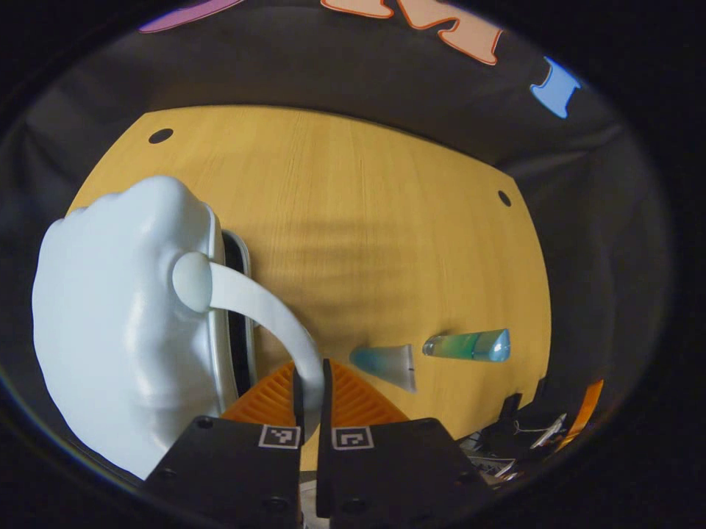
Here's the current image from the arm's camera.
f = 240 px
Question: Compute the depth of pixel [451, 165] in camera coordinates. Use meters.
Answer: 0.480 meters

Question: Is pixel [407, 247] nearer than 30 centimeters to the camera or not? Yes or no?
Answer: no

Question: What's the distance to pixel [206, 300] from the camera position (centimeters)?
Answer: 11.2 centimeters

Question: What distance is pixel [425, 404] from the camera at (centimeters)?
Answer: 27.7 centimeters

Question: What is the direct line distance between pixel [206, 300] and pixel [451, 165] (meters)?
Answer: 0.567 meters

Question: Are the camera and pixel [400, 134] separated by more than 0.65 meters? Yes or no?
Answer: no

